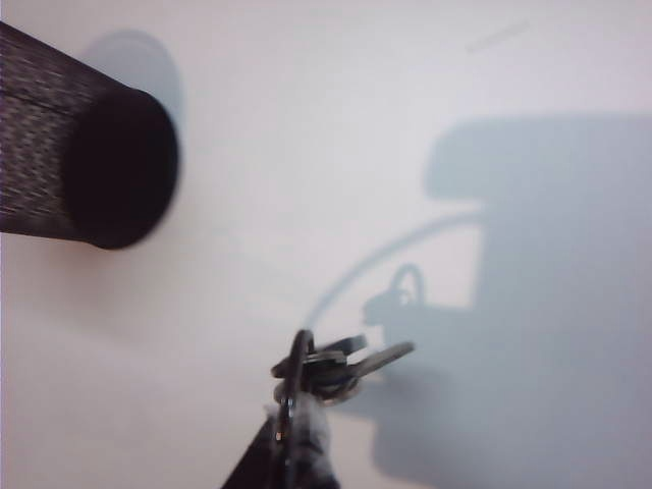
How far back from the lens is the spot at (180, 152)? Roughly is fine. 0.23 m from the camera.
If I'm looking through this camera, how far away is the spot at (223, 334)? Roughly is fine. Somewhere near 0.21 m.
Tell me: the spot at (286, 185) or the spot at (628, 24), which is nearer the camera? That would be the spot at (628, 24).
If you stretched a string from the spot at (286, 185) straight to the spot at (550, 399), how long would it be? Roughly is fine. About 0.13 m apart.
